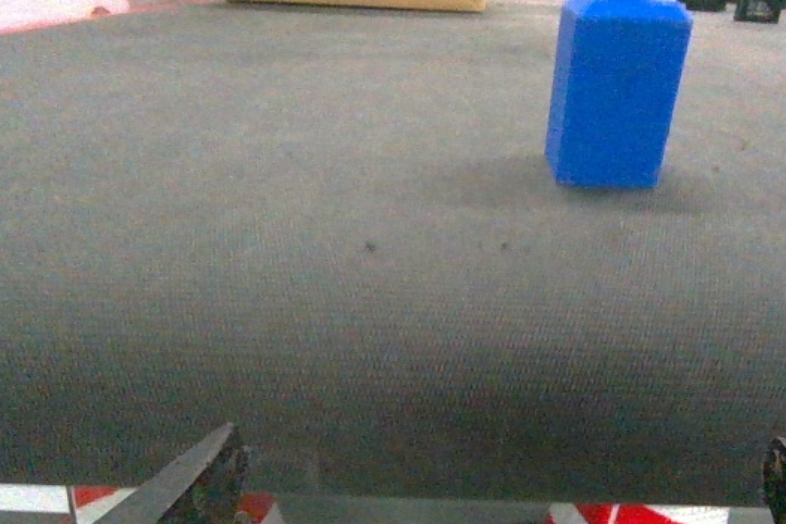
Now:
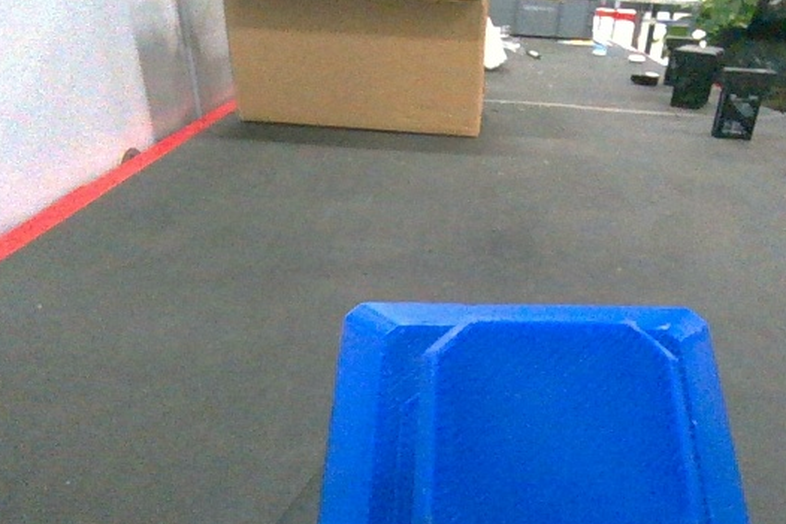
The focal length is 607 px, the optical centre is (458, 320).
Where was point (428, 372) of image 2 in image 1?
moved
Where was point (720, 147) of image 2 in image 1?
[746, 25]
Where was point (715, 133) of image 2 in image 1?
[738, 17]
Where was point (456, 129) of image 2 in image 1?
[460, 3]
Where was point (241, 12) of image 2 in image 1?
out of view
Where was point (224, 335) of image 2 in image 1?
[192, 77]
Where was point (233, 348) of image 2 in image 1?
[201, 83]
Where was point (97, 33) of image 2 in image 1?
out of view
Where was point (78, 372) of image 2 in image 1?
[6, 89]
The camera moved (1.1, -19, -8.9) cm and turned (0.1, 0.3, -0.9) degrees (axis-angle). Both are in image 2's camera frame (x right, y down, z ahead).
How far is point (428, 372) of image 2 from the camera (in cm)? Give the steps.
Same point in image 1: it moved, so can't triangulate
Depth ≈ 6.6 cm
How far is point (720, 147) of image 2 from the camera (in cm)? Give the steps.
Same point in image 1: (746, 25)
Lens distortion: small
With the camera's turn undone = (746, 25) rotated by (-0.1, -0.3, 0.9) degrees = (746, 32)
Parallax in y = 32 - 147 = -115 px
Pixels from centre = 32 - 320 = -288 px
Depth = (focal length * move down - pixels from centre * move ahead) / parallax = (607 * (-19) - (-288) * (-8.9)) / (-115) = (-11533 - 2563.2) / (-115) = -14096.2 / (-115) = 122.6 cm
